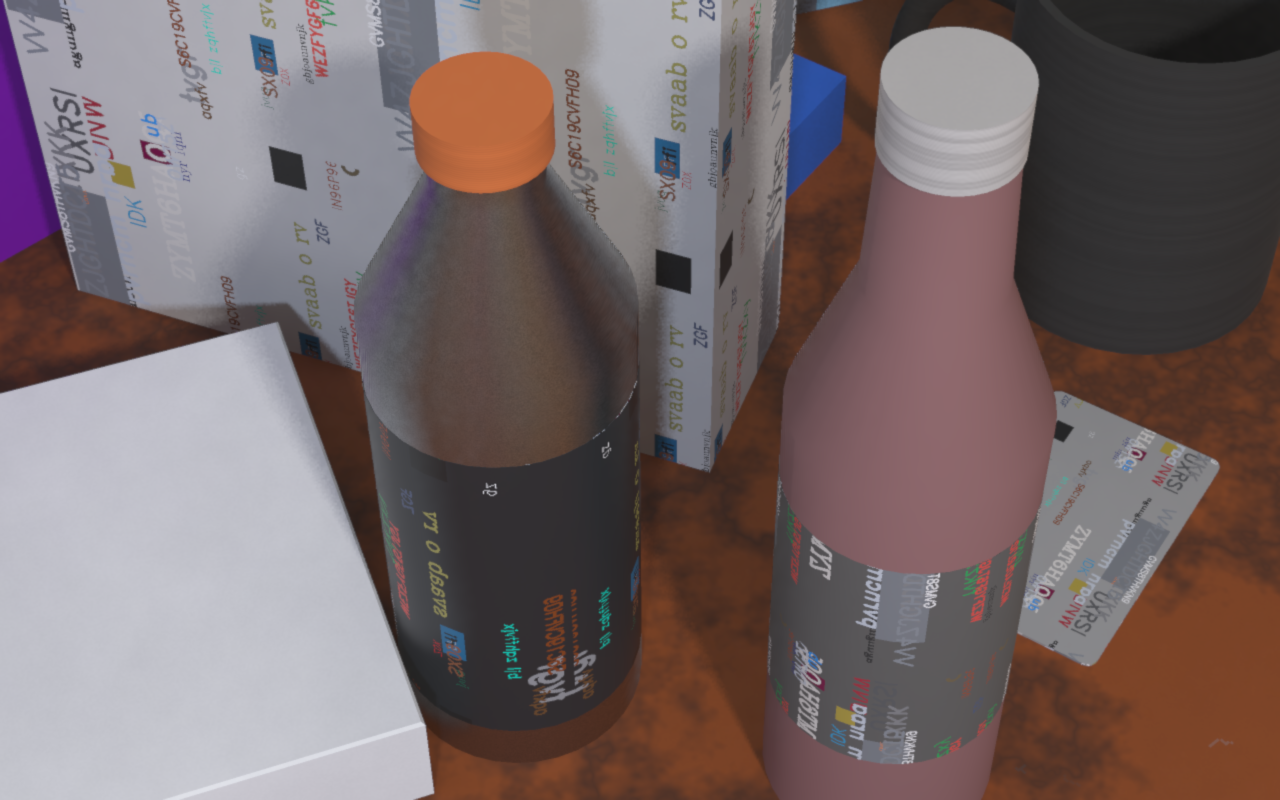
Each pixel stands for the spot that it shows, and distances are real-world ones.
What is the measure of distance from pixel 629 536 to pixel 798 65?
0.776 ft

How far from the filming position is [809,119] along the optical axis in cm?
75.6

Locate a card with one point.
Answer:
(1104, 525)

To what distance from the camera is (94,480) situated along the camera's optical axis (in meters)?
0.650

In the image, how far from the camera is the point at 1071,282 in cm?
71.0

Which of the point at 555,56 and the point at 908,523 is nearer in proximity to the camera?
the point at 908,523

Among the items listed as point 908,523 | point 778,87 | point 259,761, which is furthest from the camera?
point 778,87

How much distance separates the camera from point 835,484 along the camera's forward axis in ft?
1.680

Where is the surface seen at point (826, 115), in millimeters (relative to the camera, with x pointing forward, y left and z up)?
(767, -60, 91)

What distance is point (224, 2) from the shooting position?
62.6 centimetres

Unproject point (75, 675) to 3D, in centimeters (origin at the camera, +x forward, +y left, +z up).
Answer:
(60.7, 14.3, -7.0)

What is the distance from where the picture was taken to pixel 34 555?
2.075ft

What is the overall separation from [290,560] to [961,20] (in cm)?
33.2

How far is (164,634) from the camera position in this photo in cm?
61.5

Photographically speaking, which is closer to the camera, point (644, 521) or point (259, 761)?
point (259, 761)

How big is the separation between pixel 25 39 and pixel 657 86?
0.631 feet

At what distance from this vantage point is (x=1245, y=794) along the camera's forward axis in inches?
24.40

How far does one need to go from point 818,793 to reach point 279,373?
0.196 meters
